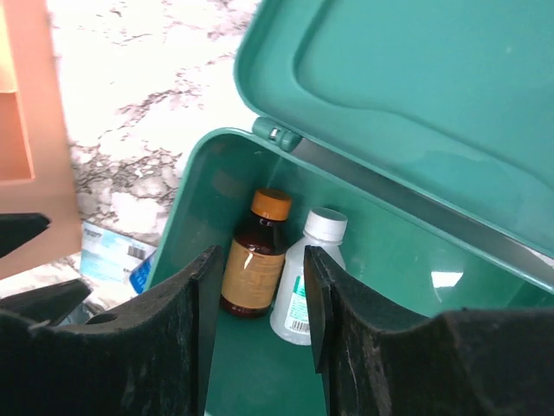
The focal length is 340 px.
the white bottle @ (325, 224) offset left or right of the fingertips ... 4 centimeters to the right
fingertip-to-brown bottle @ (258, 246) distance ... 10 centimeters
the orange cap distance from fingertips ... 10 centimeters
